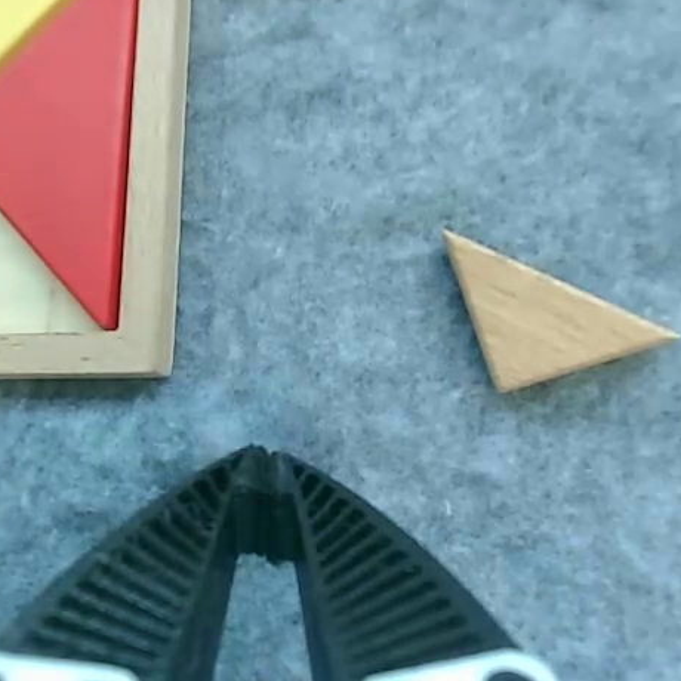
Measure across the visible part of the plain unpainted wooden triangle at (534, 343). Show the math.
Physical size: about 2.2 cm
Edge pixels: (514, 389), (562, 281)
Size in pixels = sqrt((562 - 514)^2 + (389 - 281)^2) = 118 px
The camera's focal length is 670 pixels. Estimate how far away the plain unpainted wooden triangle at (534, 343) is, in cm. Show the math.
Distance from the camera = focal length * physical size / size in pixels = 670 * 2.2 / 118 = 12.5 cm
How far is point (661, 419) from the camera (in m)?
0.128
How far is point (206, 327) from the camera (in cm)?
14.7
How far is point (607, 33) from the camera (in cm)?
14.2
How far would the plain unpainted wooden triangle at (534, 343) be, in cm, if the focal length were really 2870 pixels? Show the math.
Distance from the camera = focal length * physical size / size in pixels = 2870 * 2.2 / 118 = 53.5 cm
